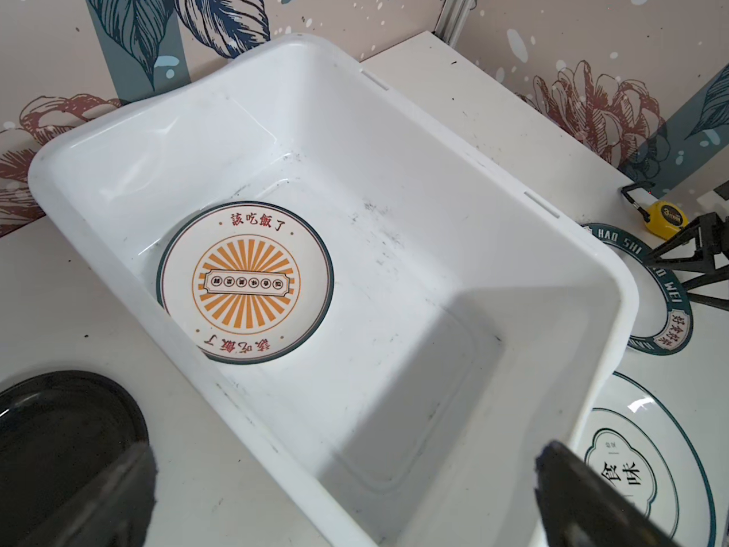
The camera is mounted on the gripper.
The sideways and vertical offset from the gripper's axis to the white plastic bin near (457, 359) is 5 inches right and 8 inches down.
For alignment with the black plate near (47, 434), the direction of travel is left.
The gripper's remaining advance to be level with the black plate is 6 inches.
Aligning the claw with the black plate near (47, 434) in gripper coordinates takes 9 inches left and 7 inches down.
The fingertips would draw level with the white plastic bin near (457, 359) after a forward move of 10 inches.
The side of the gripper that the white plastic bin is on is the right.
